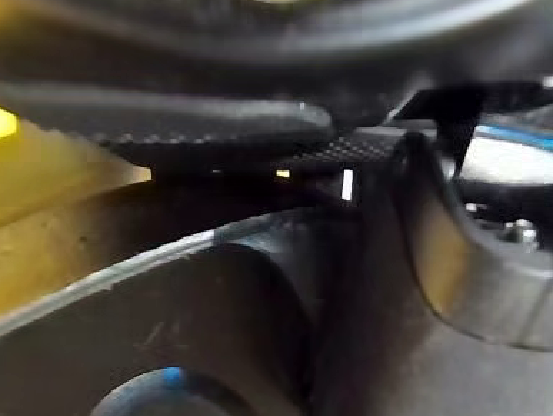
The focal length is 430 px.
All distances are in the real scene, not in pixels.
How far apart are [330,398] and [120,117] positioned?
0.197ft

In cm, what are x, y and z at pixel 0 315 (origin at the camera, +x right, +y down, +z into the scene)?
(-4.9, 1.9, 7.6)

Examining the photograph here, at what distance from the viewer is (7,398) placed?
0.081 metres

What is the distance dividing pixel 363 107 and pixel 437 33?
13mm

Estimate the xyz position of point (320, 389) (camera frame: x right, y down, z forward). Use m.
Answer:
(0.009, 0.036, 0.082)

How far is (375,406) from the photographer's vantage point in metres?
0.069

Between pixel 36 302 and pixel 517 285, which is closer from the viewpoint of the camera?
pixel 517 285

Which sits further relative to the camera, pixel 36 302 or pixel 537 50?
pixel 36 302

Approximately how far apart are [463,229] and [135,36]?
4.6 centimetres

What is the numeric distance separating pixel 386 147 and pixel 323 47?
0.095 feet

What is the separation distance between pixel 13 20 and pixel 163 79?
0.017 metres

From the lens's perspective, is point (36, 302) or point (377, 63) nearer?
point (377, 63)

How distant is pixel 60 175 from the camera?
88mm

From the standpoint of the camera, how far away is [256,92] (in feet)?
0.190

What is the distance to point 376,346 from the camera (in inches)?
2.64

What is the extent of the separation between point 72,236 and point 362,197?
5.4cm

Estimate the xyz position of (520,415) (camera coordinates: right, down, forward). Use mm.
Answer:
(38, 32, 63)

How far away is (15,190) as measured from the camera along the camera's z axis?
8.9 cm

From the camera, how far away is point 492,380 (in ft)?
0.196

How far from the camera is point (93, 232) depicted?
8.1 cm

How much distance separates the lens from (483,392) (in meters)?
0.061
